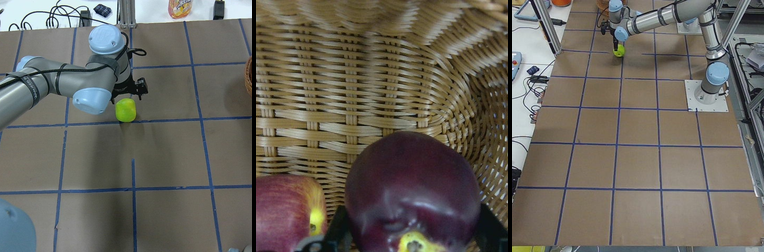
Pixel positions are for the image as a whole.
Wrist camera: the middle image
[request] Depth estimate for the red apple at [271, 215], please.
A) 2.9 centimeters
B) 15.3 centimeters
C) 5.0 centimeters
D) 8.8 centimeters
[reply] B) 15.3 centimeters
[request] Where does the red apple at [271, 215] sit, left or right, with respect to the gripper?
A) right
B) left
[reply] B) left
